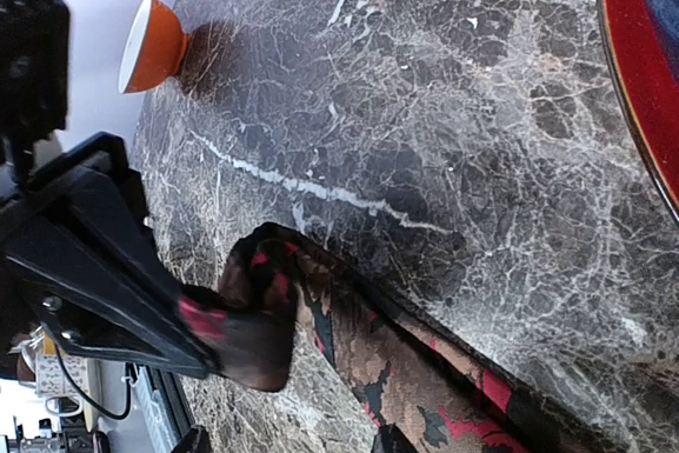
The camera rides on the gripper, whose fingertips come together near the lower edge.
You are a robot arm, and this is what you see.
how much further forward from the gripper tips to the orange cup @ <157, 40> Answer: 35 cm
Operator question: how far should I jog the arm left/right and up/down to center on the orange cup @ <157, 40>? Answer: 14 cm to the left, 12 cm up
